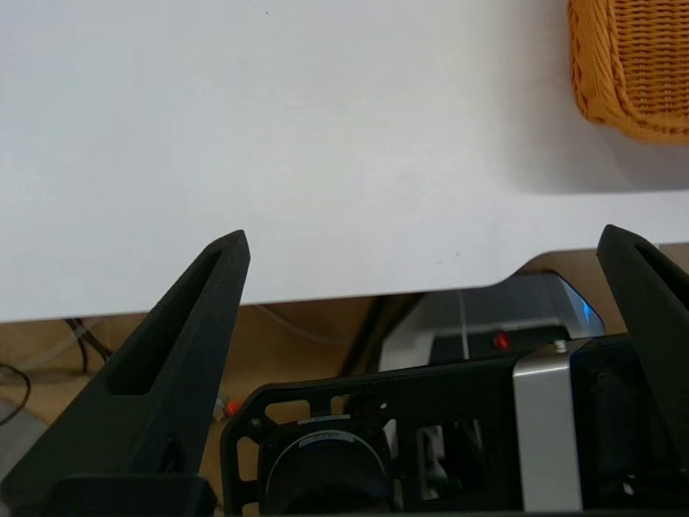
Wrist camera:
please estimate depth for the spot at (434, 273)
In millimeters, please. about 369 mm
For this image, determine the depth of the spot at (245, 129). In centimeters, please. about 36.3 cm
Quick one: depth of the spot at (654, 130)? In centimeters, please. about 29.8 cm
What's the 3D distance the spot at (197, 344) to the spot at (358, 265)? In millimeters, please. about 278 mm
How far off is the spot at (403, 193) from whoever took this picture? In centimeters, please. about 37.0 cm
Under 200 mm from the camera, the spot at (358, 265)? no
